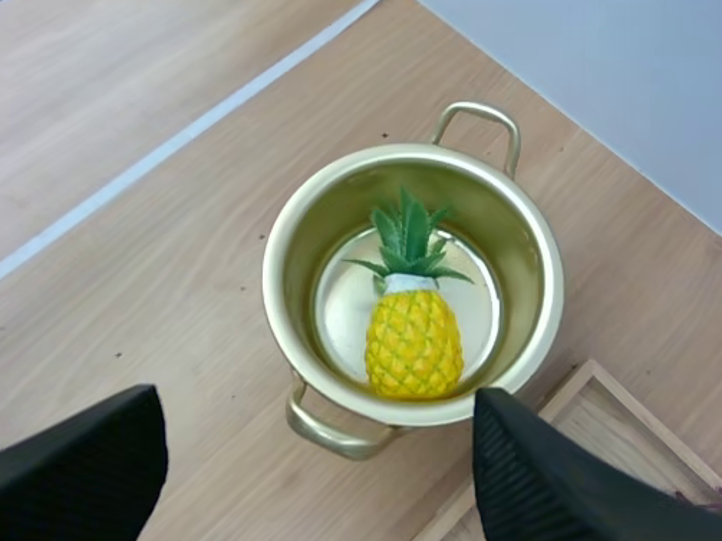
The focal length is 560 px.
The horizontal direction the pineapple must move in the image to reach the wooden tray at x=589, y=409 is right.
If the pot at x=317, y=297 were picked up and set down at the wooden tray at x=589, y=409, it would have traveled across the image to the right.
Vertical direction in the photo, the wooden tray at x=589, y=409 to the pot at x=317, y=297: up.
